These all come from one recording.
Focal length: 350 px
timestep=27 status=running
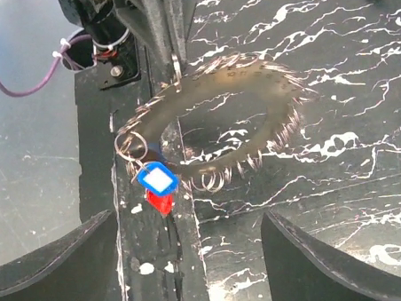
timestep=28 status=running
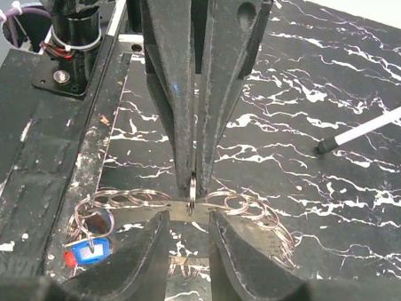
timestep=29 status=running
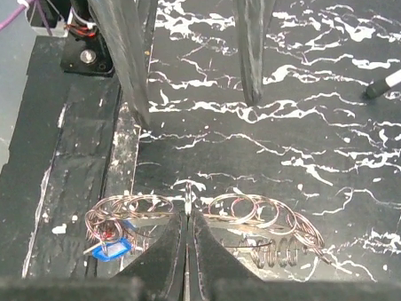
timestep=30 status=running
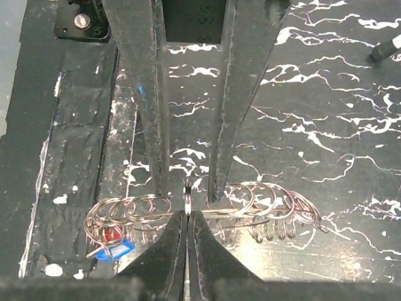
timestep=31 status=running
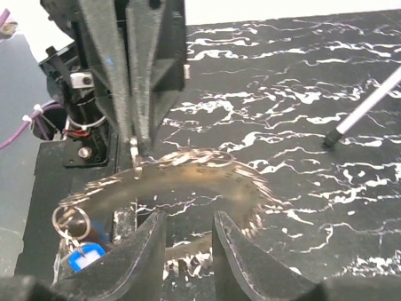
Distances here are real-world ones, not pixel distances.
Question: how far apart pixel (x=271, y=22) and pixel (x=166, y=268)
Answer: About 54.9 cm apart.

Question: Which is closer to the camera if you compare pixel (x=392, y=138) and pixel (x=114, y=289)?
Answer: Pixel (x=114, y=289) is nearer.

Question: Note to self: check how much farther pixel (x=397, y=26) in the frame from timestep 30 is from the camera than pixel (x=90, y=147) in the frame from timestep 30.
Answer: I'd say 6.3 cm.

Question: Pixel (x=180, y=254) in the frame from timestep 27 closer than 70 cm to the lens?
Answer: yes

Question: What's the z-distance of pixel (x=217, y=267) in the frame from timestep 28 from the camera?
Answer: The camera is 10.3 cm from pixel (x=217, y=267) in the frame from timestep 28.

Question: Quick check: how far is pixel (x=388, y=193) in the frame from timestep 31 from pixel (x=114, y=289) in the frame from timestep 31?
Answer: It's about 50.2 cm.

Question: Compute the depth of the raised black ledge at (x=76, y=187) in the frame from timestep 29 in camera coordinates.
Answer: The depth is 39.8 cm.

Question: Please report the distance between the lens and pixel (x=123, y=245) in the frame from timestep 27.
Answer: Roughly 42.1 cm from the viewpoint.

